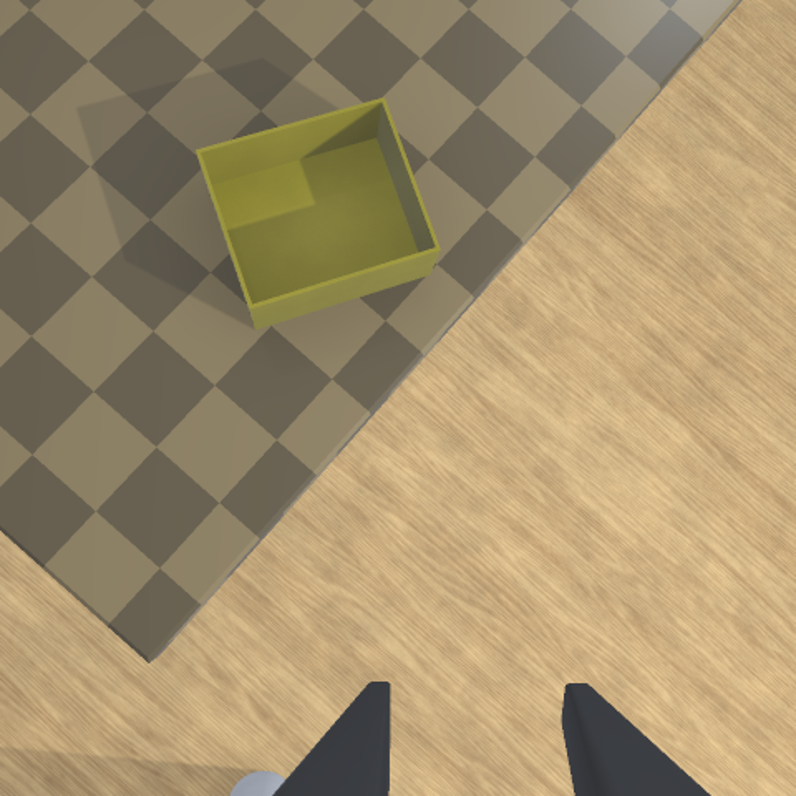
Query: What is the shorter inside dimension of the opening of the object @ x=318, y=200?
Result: 3 inches.
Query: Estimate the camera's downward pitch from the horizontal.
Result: 79 degrees.
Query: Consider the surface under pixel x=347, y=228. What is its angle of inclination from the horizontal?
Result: 0 degrees.
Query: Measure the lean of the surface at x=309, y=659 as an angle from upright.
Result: 90 degrees.
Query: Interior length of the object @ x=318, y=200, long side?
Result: 3 inches.
